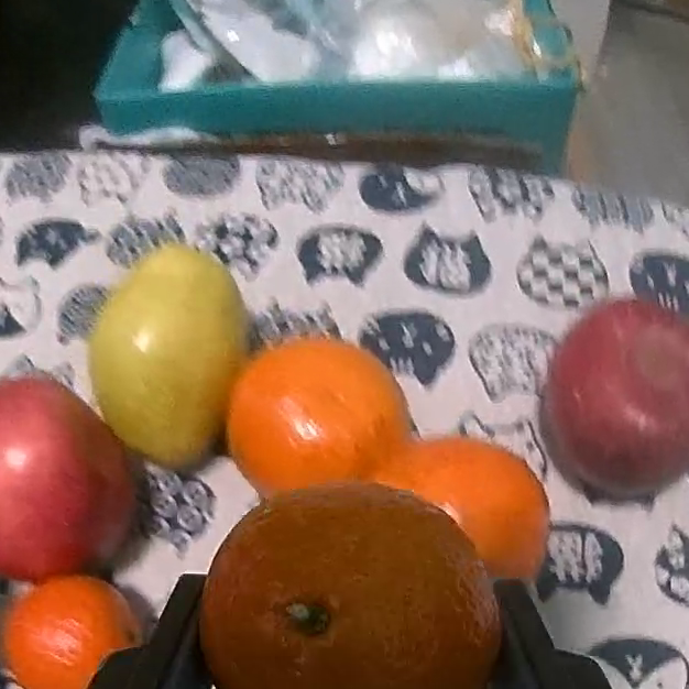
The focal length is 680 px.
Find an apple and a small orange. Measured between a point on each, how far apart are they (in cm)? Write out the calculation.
Apple: pixel (33, 476), depth ≈ 19.3 cm
Small orange: pixel (320, 412), depth ≈ 22.3 cm
Offset across the image ≈ 9.0 cm
Depth offset = 22.3 − 19.3 = 3.0 cm
Distance = √(offset across the image² + depth offset²) = √(9.0² + 3.0²) = 9.5 cm
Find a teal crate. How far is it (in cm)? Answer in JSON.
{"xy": [528, 108], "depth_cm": 43.0}
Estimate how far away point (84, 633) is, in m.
0.194
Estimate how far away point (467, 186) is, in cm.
31.4
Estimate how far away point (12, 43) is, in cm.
56.4
